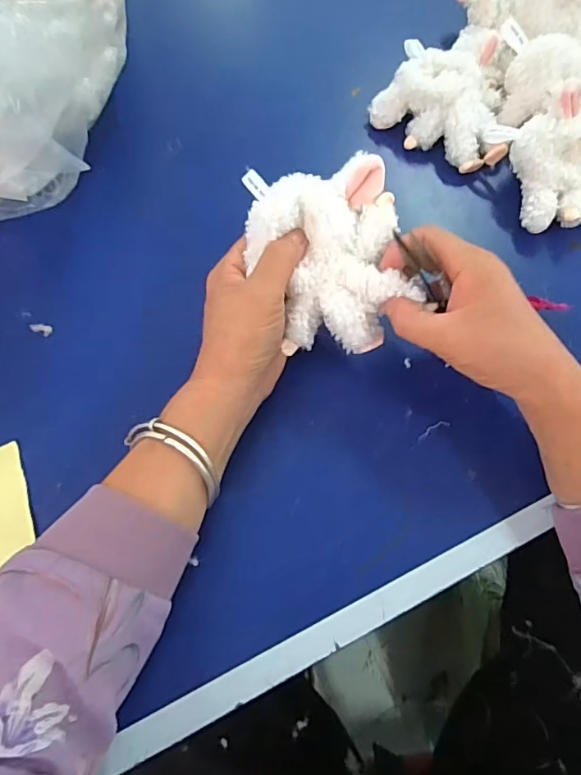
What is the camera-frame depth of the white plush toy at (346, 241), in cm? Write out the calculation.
Edges: (357, 152), (357, 355)
True span across the view ≈ 14.3 cm
Span in pixels = 355 - 152 = 203 px
Focal length ≈ 500 px
Distance from the camera = focal length · true span / span in pixels = 500 · 14.3 / 203 = 35.2 cm
